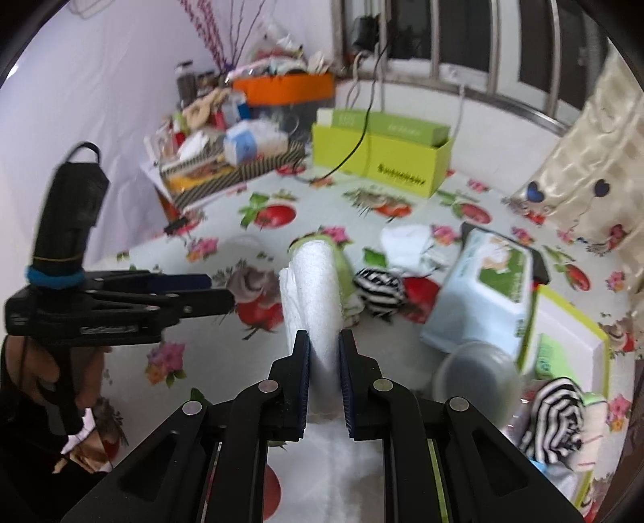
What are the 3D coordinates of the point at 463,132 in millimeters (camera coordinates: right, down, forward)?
(319, -317, 421)

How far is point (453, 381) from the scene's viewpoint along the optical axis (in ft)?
0.45

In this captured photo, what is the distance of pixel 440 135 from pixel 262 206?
1.134ft

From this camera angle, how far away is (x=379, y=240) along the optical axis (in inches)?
12.70

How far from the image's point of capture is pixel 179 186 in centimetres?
49.7

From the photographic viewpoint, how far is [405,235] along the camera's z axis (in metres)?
0.26

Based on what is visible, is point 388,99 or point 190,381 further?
point 388,99

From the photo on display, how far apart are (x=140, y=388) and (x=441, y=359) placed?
29.9 centimetres

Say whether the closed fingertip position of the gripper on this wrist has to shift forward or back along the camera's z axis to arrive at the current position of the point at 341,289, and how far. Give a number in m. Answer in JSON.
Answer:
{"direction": "forward", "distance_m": 0.095}

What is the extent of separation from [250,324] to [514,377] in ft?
0.78

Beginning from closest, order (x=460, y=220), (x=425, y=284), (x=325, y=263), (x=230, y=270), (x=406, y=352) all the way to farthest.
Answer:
(x=325, y=263) → (x=406, y=352) → (x=425, y=284) → (x=230, y=270) → (x=460, y=220)

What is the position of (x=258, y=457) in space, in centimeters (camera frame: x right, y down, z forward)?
(-1.6, 4.7, 4.9)

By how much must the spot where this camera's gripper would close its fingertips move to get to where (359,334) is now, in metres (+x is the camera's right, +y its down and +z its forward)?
(0.034, 0.021, 0.098)

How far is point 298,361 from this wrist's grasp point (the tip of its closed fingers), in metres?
0.04

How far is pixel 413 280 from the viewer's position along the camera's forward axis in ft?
0.89

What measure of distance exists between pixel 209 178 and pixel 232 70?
0.47 m

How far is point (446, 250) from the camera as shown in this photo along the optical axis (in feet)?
1.01

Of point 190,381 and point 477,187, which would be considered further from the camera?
point 477,187

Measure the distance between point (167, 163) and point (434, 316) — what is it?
2.463 feet

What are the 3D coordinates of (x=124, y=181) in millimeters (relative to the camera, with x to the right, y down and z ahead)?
(-857, -403, 770)

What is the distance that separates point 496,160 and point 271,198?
0.49m

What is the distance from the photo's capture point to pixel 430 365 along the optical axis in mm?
199

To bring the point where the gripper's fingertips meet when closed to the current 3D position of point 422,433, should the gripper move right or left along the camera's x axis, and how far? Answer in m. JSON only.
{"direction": "right", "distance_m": 0.026}

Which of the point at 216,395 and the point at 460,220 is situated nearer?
the point at 216,395

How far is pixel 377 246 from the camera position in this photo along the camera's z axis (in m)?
0.32

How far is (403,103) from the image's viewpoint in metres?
0.48

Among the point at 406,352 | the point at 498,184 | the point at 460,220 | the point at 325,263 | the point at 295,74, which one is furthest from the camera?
the point at 295,74
